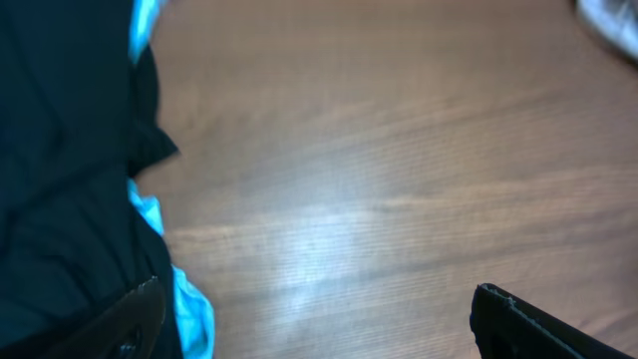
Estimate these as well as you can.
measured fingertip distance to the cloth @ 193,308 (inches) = 8.9
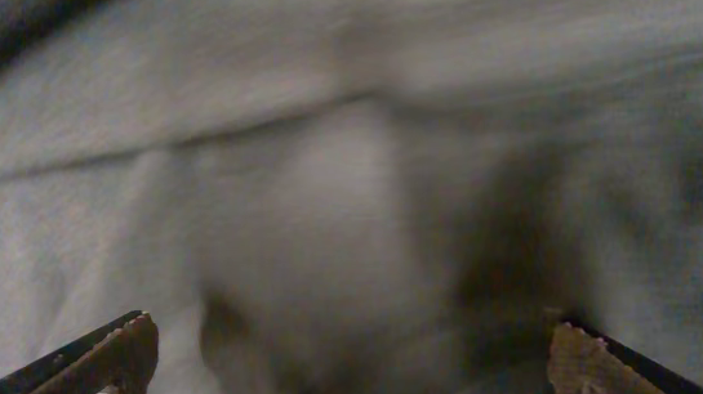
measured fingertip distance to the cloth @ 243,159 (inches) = 2.2
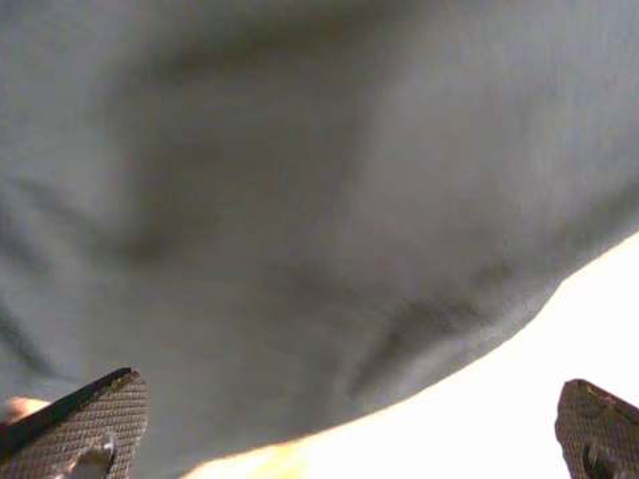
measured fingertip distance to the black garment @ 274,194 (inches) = 4.1
